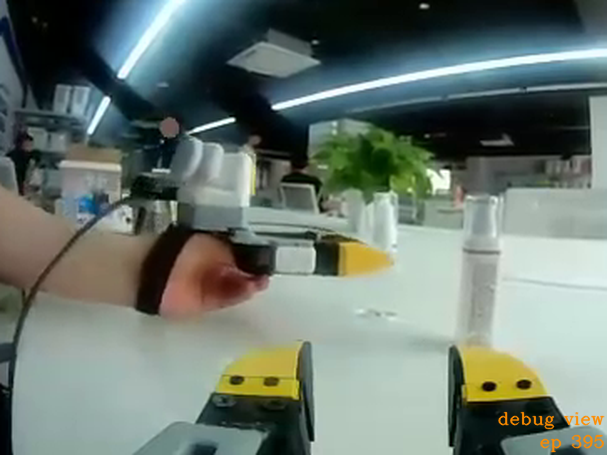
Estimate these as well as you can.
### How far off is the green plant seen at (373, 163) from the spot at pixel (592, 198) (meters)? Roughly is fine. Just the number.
0.7

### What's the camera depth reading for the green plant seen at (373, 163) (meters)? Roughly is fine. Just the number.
0.9

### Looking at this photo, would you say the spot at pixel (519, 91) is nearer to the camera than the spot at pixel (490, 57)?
nope

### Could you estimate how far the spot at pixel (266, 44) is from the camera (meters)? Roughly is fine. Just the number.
3.7

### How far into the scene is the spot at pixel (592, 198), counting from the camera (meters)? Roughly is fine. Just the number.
0.9

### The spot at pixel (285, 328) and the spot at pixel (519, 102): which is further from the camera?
spot at pixel (519, 102)

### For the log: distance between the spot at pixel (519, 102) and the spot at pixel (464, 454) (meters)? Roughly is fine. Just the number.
5.6

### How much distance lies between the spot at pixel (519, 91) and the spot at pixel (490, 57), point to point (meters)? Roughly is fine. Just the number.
1.0

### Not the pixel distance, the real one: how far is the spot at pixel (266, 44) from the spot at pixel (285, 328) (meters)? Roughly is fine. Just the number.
4.0

